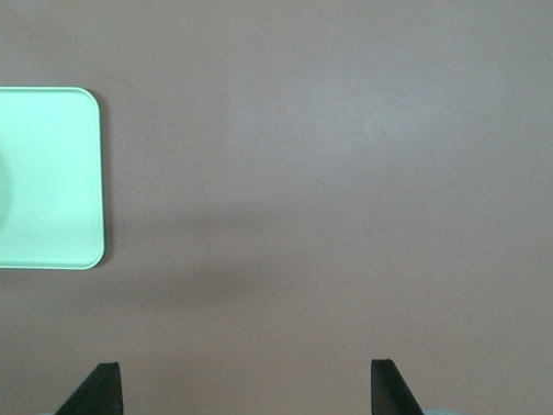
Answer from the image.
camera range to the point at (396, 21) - 586 mm.
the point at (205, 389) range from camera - 654 mm.
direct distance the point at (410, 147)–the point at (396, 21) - 174 mm.
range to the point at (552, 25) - 579 mm.
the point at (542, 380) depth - 636 mm.
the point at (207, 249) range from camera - 630 mm.
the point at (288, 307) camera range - 636 mm.
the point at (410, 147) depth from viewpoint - 604 mm.
